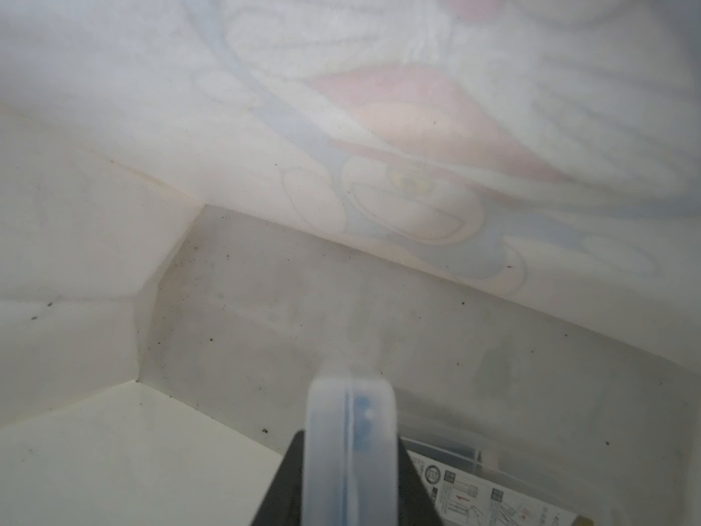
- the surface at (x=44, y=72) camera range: 0.09 m
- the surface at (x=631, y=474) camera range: 0.17 m
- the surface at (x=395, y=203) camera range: 0.15 m
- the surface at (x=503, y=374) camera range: 0.18 m
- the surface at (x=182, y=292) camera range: 0.23 m
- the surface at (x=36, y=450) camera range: 0.14 m
